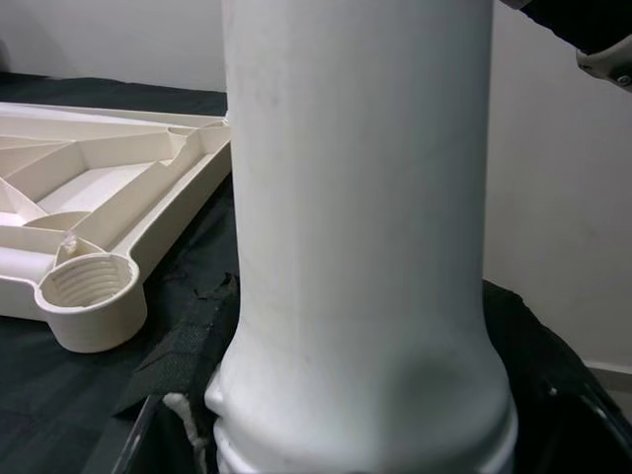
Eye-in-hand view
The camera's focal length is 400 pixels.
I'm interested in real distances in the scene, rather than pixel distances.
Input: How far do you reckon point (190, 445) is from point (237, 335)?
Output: 18 mm
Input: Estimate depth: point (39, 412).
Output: 199 mm
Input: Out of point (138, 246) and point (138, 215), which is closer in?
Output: point (138, 246)
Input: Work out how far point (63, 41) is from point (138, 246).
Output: 826 mm
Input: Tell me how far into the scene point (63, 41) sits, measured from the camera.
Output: 845 mm
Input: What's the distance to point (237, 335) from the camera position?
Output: 66 mm
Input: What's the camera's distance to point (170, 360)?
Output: 65 mm
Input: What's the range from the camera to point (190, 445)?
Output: 63 mm
